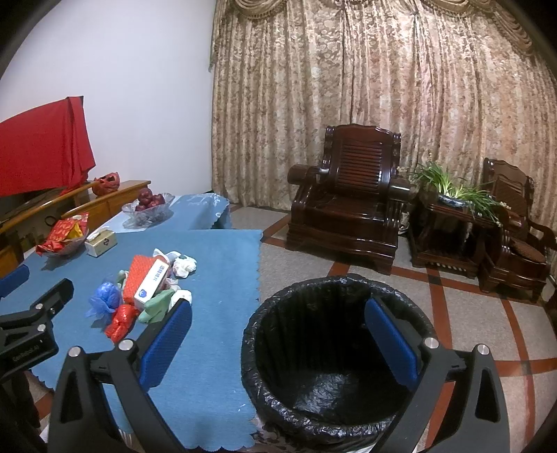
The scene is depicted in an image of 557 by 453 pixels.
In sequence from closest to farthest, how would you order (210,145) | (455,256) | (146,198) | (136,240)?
(136,240)
(146,198)
(455,256)
(210,145)

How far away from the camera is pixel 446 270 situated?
129.6 centimetres

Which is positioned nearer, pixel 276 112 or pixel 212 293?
pixel 212 293

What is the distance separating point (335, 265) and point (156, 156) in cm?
202.7

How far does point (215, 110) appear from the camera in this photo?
93.89 inches

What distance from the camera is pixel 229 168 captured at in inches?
102.64

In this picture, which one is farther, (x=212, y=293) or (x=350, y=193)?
(x=350, y=193)

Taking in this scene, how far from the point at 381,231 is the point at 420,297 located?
49.8 cm

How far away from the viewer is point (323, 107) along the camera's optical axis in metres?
1.819

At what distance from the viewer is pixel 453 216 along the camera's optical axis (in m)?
1.129

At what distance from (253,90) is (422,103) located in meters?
1.829

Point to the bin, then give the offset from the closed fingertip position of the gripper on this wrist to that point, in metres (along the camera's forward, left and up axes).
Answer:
[334, 352], offset (0.346, -0.141, -0.254)

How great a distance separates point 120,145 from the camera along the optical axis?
144.6cm

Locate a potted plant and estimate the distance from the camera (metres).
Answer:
(453, 192), 1.172 metres

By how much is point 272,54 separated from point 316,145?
4.147 feet

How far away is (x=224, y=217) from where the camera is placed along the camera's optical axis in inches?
50.20

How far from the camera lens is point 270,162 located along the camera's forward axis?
2354mm

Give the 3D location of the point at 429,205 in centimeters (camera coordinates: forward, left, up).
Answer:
(121.7, -105.8, 22.8)

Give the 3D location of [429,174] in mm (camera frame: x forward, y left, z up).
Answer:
(1355, -1207, 511)
